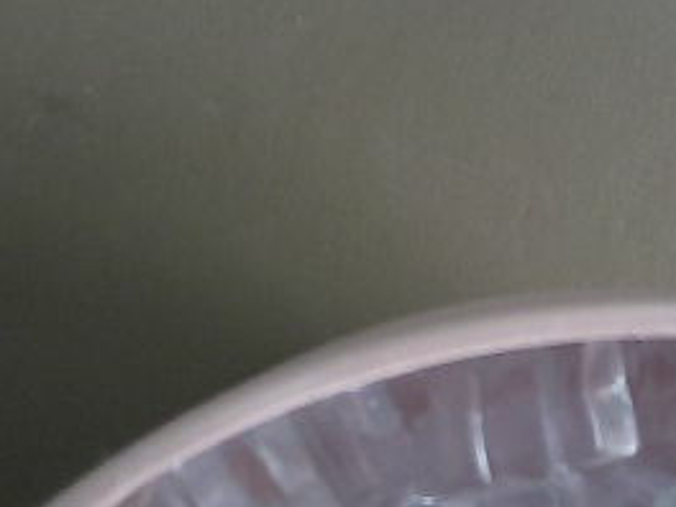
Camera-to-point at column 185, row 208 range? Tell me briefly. Maybe 21.9 cm.
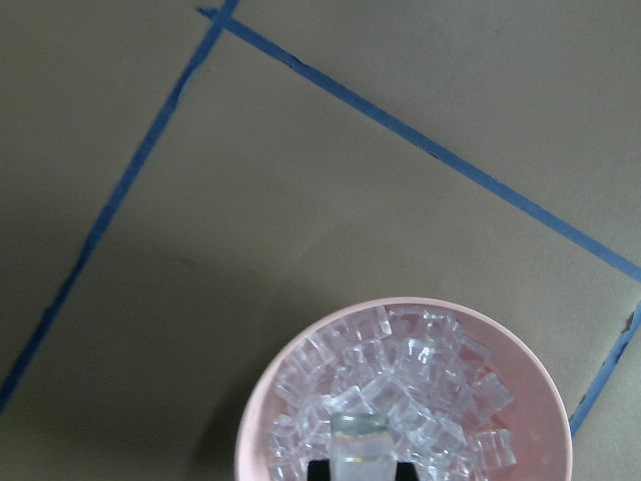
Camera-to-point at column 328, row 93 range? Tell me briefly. Maybe 35.8 cm.
